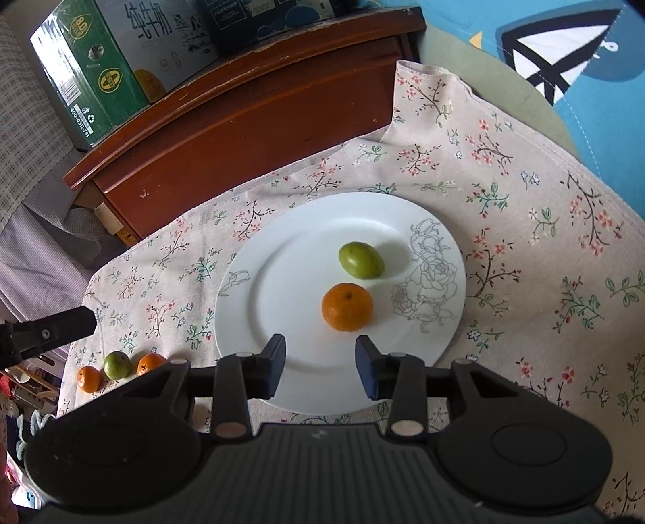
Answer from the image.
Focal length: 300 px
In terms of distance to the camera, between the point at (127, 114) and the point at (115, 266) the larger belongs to the point at (115, 266).
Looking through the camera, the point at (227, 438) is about 5.4 cm away.
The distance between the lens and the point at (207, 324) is 26.6 cm.
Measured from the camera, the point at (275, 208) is 32.3 cm away.
